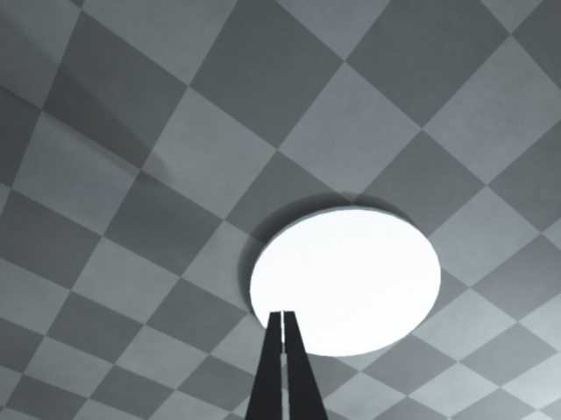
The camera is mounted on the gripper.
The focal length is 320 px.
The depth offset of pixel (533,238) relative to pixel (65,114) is 30 mm.
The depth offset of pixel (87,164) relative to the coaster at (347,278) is -26 mm.
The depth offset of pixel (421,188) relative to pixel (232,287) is -27 mm.
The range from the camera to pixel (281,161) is 144 mm.
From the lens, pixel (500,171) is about 147 mm away.
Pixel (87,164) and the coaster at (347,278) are 136 mm apart.
